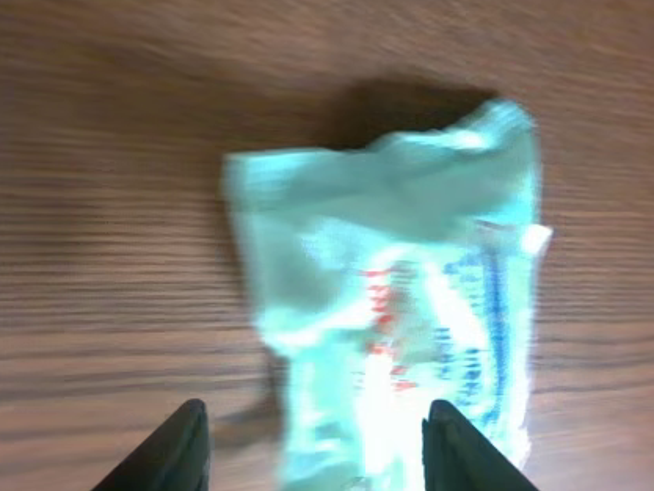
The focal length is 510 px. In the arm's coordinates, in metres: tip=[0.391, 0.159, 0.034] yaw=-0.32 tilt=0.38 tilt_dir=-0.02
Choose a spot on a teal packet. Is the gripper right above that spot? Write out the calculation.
Teal packet: pixel (394, 237)
Going straight down, the gripper lands at: (253, 326)
Offset right in the image ~ 0.023 m
Offset up in the image ~ 0.031 m
Image right, in the arm's axes = (cos(yaw), sin(yaw)) = (cos(-0.32), sin(-0.32)) = (0.949, -0.315)
Image up, in the arm's axes = (-sin(yaw), cos(yaw)) = (0.315, 0.949)
Move = offset right * image right + offset up * image up = 0.023 * (0.949, -0.315) + 0.031 * (0.315, 0.949) = (0.032, 0.022) m
Target = tip + move = (0.391, 0.159) + (0.032, 0.022) = (0.423, 0.181) m
Distance to move = sqrt(0.032**2 + 0.022**2) = 0.039 m
Lined up (within 0.02 m)? 0.039 >= 0.02, so no
